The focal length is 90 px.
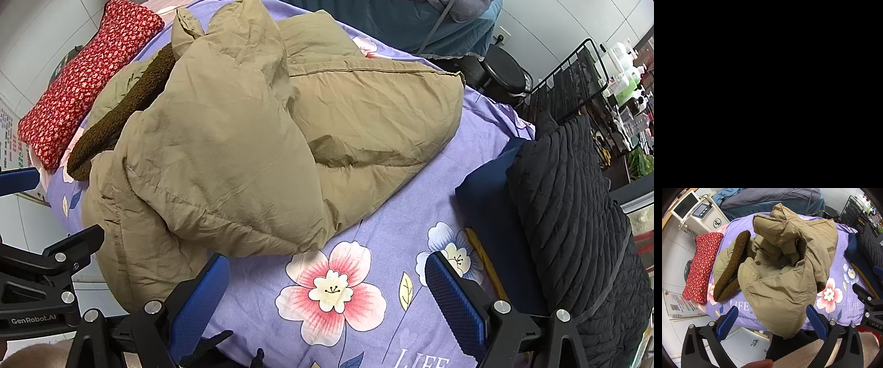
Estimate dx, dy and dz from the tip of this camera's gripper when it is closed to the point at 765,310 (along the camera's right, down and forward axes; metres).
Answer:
(-0.013, 0.020, 0.026)

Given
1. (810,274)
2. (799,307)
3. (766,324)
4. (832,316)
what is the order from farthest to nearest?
(832,316)
(766,324)
(799,307)
(810,274)

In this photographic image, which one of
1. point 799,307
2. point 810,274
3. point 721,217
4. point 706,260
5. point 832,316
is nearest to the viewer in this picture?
point 810,274

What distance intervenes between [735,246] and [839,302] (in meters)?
0.547

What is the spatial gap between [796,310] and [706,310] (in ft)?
1.778

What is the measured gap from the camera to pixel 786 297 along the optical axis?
5.17 inches

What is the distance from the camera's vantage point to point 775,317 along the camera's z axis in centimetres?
15.3

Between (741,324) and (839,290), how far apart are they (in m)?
0.516

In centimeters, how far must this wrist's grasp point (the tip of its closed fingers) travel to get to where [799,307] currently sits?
4.5

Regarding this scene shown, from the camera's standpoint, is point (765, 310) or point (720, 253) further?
point (720, 253)

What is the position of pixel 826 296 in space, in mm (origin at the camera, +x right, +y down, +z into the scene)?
(245, 69, 331)

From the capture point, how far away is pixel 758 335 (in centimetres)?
86.7

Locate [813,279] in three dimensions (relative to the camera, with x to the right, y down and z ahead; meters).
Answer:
(0.056, -0.003, 0.109)

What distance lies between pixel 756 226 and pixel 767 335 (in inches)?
41.05

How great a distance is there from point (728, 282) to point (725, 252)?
0.140 m

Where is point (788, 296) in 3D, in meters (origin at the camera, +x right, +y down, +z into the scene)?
(0.025, 0.024, 0.128)

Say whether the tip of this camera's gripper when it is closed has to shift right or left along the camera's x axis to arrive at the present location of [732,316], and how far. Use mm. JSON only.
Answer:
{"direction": "left", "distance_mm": 48}

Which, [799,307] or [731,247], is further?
[731,247]

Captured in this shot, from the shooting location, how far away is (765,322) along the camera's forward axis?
0.606 feet

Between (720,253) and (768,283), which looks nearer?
(768,283)

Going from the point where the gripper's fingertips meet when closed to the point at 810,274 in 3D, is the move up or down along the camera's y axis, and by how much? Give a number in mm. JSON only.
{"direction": "up", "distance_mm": 44}

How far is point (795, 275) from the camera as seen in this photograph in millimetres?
118

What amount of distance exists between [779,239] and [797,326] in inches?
7.97

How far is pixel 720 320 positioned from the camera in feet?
0.225

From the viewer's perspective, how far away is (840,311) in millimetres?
301

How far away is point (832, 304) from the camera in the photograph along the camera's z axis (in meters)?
0.317

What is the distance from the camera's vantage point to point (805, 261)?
0.107 metres
